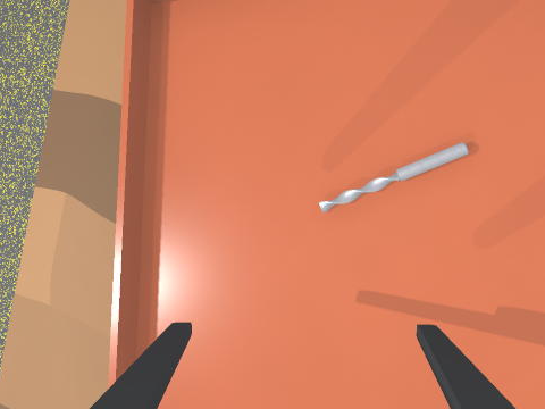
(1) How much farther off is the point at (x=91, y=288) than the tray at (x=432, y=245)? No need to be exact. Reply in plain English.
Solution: 6 centimeters.
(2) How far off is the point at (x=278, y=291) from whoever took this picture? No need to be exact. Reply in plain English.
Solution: It's roughly 18 centimeters from the lens.
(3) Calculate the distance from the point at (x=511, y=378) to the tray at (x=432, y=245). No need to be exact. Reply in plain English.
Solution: Roughly 5 centimeters.
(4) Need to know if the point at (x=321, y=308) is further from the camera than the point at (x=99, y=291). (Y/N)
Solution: N
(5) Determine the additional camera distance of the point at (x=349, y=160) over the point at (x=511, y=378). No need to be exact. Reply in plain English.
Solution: Around 3 centimeters deeper.
